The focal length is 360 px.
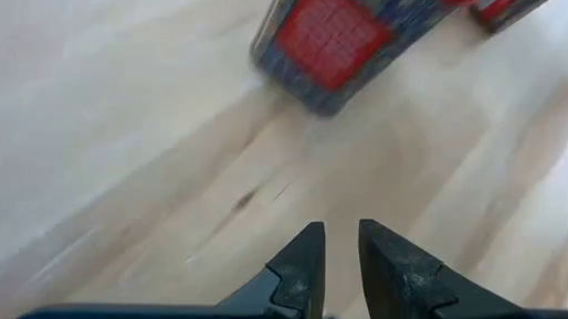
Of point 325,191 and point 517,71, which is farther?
point 517,71

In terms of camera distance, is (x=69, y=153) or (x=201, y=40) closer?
(x=69, y=153)

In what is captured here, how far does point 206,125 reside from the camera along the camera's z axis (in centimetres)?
13.7

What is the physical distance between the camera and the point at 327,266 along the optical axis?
0.139m

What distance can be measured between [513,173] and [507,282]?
0.058 m

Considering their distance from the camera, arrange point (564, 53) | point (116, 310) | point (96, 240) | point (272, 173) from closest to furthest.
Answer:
point (116, 310), point (96, 240), point (272, 173), point (564, 53)

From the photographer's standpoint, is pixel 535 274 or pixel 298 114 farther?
pixel 535 274

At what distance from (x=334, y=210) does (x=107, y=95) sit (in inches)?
3.70

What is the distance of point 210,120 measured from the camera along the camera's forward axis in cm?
13.8

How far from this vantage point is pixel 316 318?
0.238 feet

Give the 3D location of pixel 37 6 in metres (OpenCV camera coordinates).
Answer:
(-0.084, -0.052, 0.128)

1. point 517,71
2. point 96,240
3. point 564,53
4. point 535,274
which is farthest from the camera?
point 564,53

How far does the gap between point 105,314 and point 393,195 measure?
139 mm

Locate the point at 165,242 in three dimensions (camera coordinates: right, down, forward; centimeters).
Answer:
(-4.0, 2.8, 12.2)

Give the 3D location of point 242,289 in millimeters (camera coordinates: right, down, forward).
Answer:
(-7, 24, 64)

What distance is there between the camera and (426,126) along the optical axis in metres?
0.175

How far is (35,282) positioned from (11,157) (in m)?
0.039

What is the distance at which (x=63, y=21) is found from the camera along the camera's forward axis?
13.0 centimetres

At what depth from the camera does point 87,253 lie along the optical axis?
11.3 centimetres

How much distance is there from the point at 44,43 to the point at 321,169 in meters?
0.108

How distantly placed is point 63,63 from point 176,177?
5.3cm

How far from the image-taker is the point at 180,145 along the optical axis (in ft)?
0.433

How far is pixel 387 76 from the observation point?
0.174m
